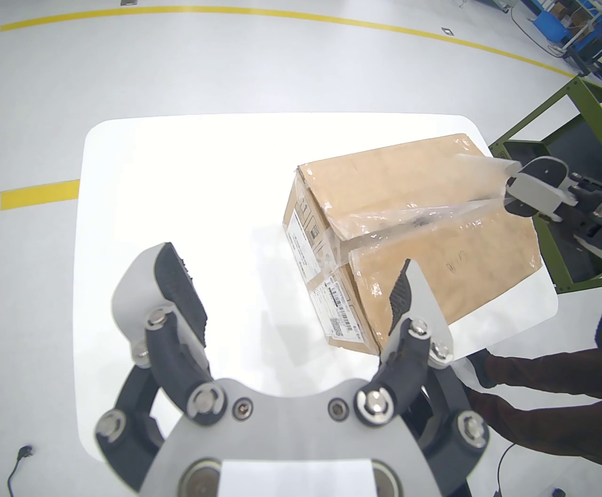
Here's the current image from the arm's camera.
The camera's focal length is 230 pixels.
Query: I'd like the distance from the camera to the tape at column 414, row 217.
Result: 0.266 meters
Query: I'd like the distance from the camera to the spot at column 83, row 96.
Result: 1.131 meters
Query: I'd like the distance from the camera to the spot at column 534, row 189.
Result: 0.185 meters
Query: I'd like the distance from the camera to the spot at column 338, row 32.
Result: 1.776 meters
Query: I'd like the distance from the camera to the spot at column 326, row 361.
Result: 0.360 meters
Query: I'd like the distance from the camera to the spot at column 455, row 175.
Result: 0.311 meters
